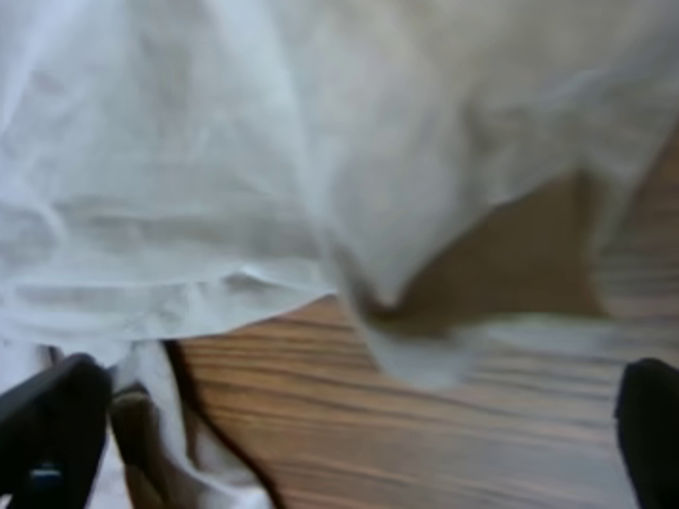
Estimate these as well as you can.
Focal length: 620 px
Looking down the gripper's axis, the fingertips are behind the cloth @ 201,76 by 13 cm.
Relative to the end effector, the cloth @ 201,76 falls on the left.
